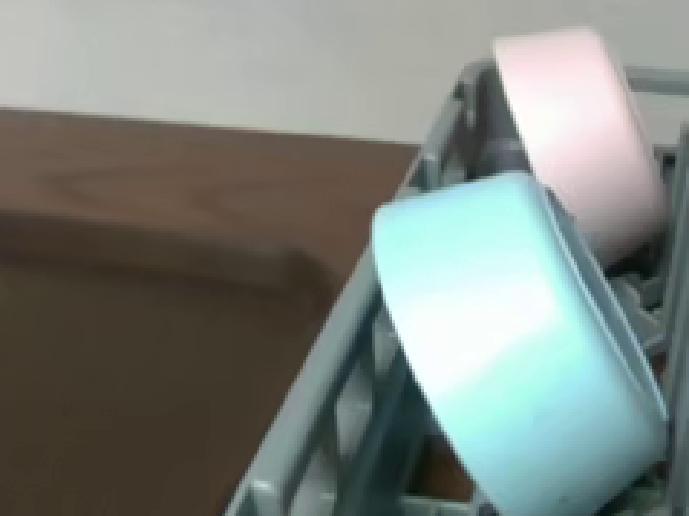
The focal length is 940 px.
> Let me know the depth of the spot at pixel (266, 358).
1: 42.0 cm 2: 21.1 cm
1
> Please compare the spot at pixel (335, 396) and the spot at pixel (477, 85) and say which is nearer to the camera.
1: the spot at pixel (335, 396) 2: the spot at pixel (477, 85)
1
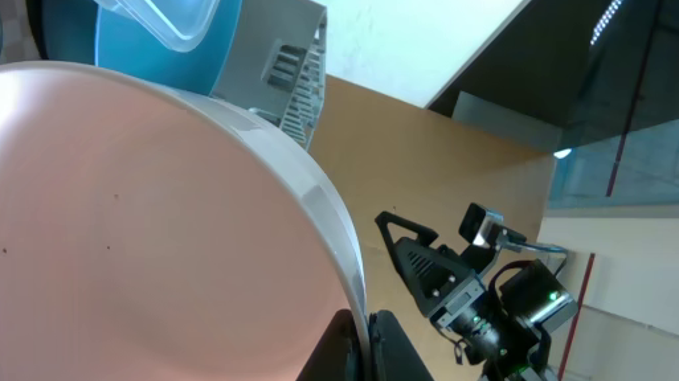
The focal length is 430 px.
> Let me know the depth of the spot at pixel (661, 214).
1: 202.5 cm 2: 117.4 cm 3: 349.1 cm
1
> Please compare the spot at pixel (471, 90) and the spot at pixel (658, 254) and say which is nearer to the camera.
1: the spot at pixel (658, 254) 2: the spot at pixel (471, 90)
2
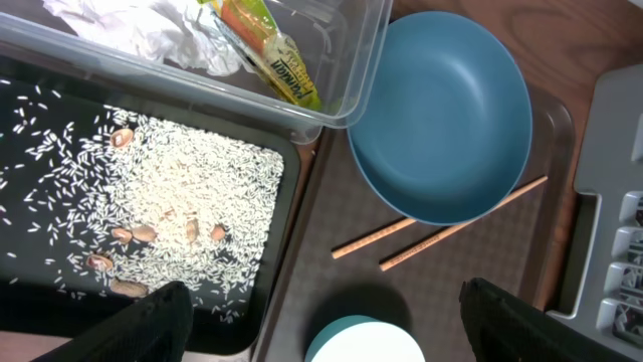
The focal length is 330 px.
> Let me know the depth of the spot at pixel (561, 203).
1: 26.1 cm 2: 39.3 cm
2
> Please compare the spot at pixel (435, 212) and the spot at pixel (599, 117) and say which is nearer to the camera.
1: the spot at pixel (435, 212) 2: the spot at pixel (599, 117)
1
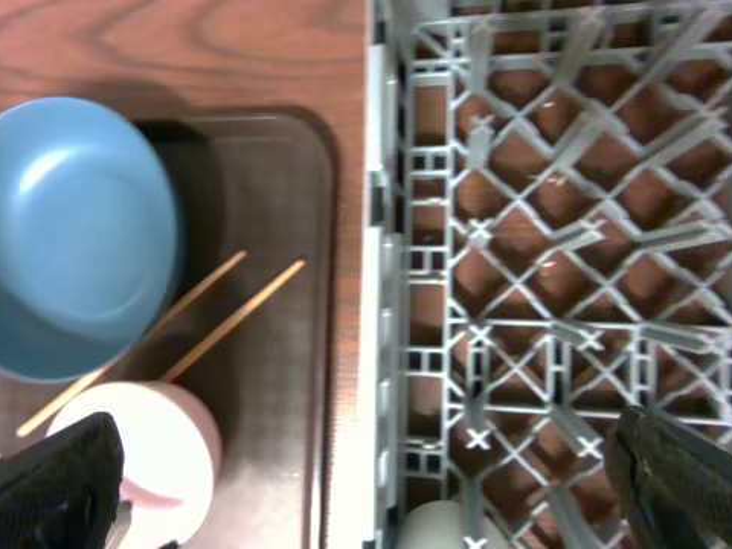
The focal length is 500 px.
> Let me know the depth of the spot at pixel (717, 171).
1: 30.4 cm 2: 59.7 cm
1
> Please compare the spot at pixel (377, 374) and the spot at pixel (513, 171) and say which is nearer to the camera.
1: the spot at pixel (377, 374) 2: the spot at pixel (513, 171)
1
